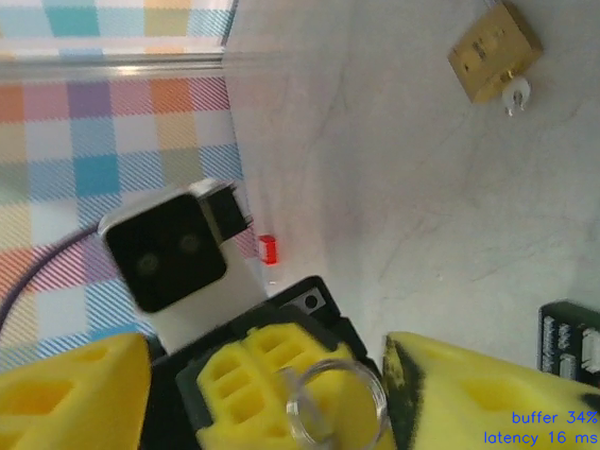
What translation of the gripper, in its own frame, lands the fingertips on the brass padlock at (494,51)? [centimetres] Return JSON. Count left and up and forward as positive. {"left_cm": -13.7, "up_cm": 4.2, "forward_cm": 18.9}
